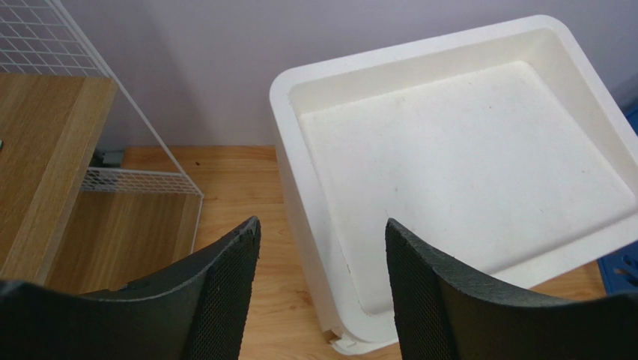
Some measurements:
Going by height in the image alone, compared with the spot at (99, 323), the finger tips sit higher.
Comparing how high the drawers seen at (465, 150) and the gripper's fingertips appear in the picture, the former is higher.
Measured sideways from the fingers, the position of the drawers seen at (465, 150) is 11.6 cm right.
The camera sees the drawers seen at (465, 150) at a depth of 26.5 cm.
